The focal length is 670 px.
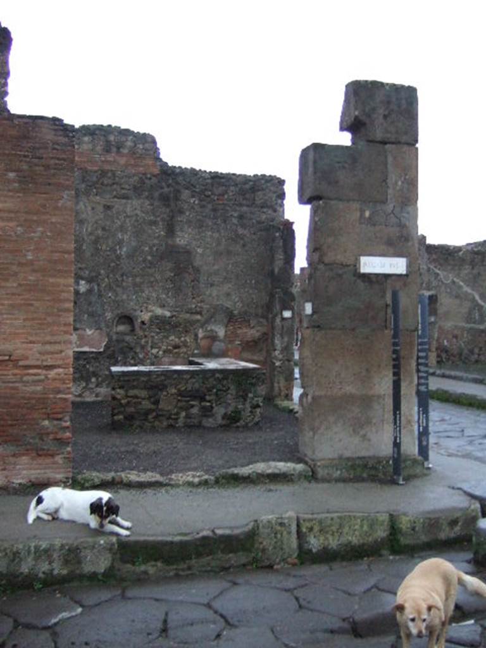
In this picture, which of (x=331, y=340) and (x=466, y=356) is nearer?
(x=331, y=340)

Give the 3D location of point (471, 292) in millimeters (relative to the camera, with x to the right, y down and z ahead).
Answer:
(5761, -791, 16828)

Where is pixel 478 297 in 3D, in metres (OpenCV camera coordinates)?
(5.92, -0.68, 16.78)

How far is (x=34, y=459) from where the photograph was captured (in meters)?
4.79

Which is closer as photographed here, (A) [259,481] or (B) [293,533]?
(B) [293,533]

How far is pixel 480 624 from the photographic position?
3480mm

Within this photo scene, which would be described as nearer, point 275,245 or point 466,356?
point 275,245

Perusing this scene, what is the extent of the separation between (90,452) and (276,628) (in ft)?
11.4

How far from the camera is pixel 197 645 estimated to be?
10.5 ft

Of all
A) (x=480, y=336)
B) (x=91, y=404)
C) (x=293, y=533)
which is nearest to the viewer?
(x=293, y=533)

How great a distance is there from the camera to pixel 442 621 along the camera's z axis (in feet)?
9.84

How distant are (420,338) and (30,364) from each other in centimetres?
319

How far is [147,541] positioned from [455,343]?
47.1ft

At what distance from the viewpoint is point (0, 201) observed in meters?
4.73

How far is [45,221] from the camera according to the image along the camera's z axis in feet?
15.8

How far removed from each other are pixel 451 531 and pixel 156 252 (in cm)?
788

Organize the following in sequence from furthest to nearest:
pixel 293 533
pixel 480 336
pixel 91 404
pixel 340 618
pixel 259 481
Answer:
pixel 480 336, pixel 91 404, pixel 259 481, pixel 293 533, pixel 340 618

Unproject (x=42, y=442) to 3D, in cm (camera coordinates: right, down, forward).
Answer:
(-145, 85, 480)

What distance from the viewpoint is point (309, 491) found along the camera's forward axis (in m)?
5.03

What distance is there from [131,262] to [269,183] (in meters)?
2.91

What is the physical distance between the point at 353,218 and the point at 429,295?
11.9 meters

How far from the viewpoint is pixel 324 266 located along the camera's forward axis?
18.0 feet

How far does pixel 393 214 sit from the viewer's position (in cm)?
569
